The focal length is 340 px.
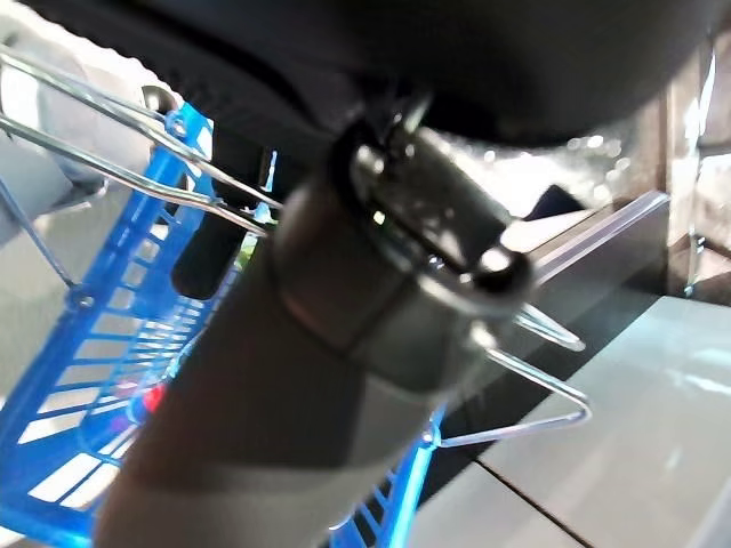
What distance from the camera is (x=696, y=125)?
926 mm

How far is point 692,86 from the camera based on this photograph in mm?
882

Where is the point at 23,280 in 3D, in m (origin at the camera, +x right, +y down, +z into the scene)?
(-0.436, -0.012, 0.427)

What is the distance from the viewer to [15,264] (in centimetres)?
42.1

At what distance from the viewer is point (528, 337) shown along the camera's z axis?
2.405 ft

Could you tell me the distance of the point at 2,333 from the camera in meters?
0.42

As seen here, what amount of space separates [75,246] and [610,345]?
1142 millimetres

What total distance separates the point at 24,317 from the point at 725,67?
161.0 cm

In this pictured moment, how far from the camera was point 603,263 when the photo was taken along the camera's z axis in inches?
32.37

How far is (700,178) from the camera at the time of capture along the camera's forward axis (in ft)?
3.25

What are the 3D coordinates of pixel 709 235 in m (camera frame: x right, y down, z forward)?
(1.028, -0.163, 1.014)

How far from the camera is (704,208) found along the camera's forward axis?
3.287ft

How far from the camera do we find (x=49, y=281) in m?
0.44

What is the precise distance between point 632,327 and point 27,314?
1277 mm

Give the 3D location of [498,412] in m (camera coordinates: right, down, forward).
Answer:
(0.280, 0.263, 0.734)

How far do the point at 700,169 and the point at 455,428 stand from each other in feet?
3.49

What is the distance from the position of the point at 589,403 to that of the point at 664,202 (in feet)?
1.95
